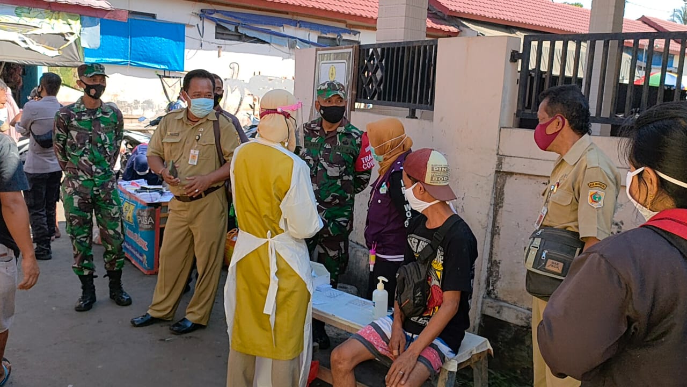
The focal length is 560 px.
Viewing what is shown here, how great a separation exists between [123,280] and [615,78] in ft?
15.8

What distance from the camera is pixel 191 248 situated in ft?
15.0

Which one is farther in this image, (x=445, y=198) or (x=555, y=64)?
(x=555, y=64)

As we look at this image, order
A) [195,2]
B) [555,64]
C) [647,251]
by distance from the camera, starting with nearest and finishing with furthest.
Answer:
[647,251] → [555,64] → [195,2]

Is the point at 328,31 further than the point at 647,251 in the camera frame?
Yes

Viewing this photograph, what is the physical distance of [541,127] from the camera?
10.0 feet

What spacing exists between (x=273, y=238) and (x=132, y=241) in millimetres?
3555

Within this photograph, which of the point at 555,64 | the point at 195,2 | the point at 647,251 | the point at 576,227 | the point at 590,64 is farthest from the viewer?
the point at 195,2

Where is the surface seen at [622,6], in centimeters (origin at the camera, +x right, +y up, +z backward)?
(421, 282, -846)

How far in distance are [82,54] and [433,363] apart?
1243 cm

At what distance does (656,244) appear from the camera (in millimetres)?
1406

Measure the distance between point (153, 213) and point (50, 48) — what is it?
824cm

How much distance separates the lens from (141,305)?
5.04 meters

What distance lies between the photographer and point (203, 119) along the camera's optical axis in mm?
4469

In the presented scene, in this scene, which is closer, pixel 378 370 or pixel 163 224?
pixel 378 370

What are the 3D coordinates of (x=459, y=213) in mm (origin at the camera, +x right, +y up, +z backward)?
(920, -160, -4457)

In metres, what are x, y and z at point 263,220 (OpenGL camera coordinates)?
(-0.45, -0.15, -3.13)

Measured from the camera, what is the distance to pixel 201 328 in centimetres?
462

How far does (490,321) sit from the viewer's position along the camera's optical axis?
4250 mm

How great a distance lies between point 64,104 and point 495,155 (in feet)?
37.5

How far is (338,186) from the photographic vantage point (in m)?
4.30

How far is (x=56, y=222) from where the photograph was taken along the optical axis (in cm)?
683

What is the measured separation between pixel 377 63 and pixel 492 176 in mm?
1954
